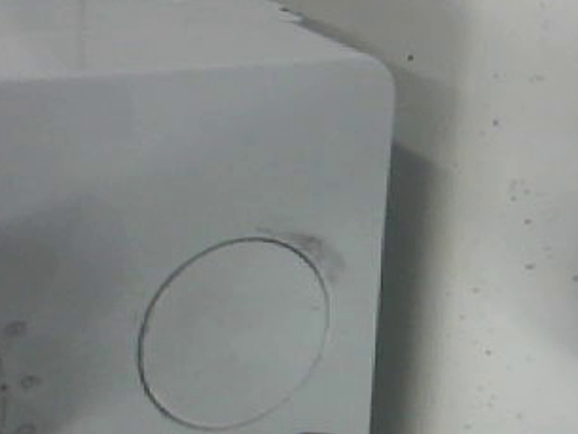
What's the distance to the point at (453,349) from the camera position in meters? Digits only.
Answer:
0.175
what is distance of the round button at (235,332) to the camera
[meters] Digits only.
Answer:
0.155
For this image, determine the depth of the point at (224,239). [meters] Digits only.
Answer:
0.149
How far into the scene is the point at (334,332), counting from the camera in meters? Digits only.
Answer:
0.165
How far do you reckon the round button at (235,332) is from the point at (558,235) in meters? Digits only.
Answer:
0.053
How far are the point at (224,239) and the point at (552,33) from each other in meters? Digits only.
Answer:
0.059
